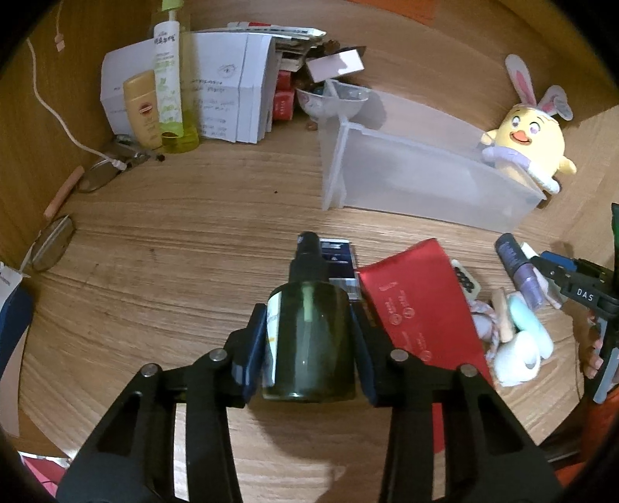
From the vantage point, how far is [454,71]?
0.25 metres

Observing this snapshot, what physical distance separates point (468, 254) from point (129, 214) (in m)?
0.31

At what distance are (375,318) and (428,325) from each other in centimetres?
2.9

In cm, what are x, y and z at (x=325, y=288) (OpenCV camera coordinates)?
(0.8, 1.6, 10.1)

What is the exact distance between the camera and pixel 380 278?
0.398 feet

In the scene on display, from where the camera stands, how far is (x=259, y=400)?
9.9cm

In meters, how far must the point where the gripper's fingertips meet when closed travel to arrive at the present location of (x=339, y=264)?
0.04

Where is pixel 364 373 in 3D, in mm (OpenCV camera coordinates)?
(21, 46, 78)

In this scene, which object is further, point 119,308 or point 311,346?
point 119,308

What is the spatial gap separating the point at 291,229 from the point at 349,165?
6.3 cm

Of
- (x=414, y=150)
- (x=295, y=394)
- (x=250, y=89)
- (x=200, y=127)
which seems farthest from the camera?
(x=200, y=127)

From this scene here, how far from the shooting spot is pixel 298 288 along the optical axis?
3.96 inches

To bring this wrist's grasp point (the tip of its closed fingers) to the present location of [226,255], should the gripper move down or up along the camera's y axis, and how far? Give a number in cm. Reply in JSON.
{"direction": "up", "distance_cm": 3.1}

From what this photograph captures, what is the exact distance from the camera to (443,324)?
0.10m

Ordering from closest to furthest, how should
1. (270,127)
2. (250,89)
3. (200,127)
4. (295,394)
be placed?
(295,394)
(250,89)
(200,127)
(270,127)

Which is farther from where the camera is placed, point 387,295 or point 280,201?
point 280,201

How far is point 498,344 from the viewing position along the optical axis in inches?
4.45

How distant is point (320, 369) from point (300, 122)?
323mm

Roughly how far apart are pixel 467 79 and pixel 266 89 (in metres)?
0.34

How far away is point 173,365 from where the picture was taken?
0.334 feet

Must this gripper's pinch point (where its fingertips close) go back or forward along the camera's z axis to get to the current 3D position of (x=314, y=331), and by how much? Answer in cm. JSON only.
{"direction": "back", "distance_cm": 4.3}

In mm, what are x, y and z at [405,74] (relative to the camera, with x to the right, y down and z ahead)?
(159, -287, 286)

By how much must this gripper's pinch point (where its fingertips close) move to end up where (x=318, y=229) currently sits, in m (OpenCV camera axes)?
(0.008, -0.050, 0.047)

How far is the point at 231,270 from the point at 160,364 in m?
0.07

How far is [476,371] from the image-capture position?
6.0 cm

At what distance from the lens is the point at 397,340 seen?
4.15 inches
